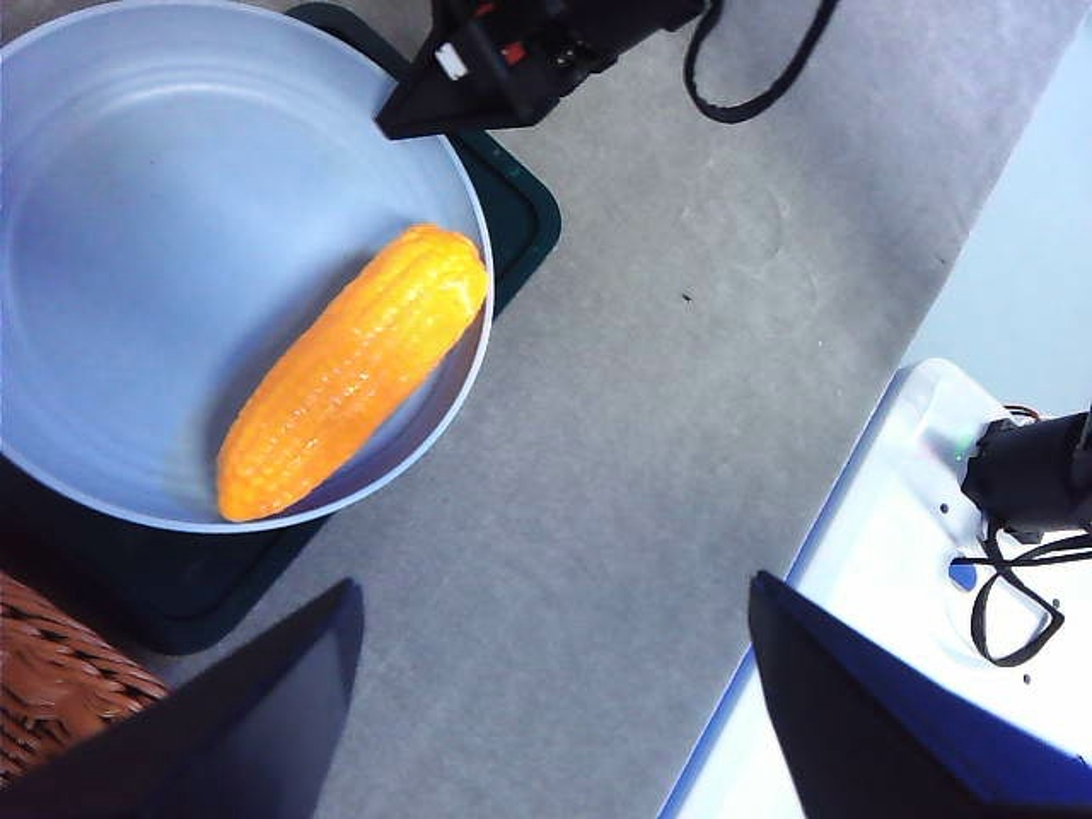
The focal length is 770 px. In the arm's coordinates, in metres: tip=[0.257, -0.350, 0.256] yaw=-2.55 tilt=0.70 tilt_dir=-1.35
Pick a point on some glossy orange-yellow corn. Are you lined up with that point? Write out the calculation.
Glossy orange-yellow corn: pixel (393, 325)
Spot straight below the gripper: (406, 624)
Error right in the image ≈ -0.018 m
Error up in the image ≈ 0.112 m
Image right, in the arm's axes = (cos(yaw), sin(yaw)) = (cos(-2.55), sin(-2.55)) = (-0.830, -0.558)
Image up, in the arm's axes = (-sin(yaw), cos(yaw)) = (0.558, -0.830)
Move = error right × image right + error up × image up = -0.018 × (-0.830, -0.558) + 0.112 × (0.558, -0.830) = (0.077, -0.083) m
Target = tip + move = (0.257, -0.350) + (0.077, -0.083) = (0.334, -0.433) m
Length of the move = √(0.077² + (-0.083)²) = 0.113 m
Lined up (within 0.02 m)? 0.113 ≥ 0.02, so no
